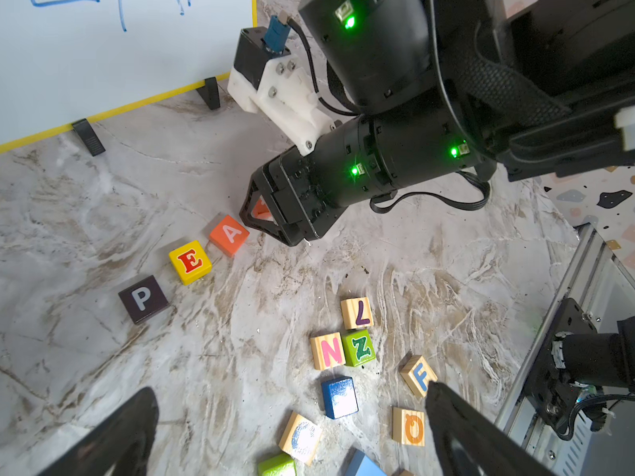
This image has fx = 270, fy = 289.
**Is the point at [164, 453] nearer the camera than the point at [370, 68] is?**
No.

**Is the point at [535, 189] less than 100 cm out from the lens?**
Yes.

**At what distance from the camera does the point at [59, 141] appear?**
About 24.0 cm.

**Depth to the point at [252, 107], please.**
About 21.9 cm.

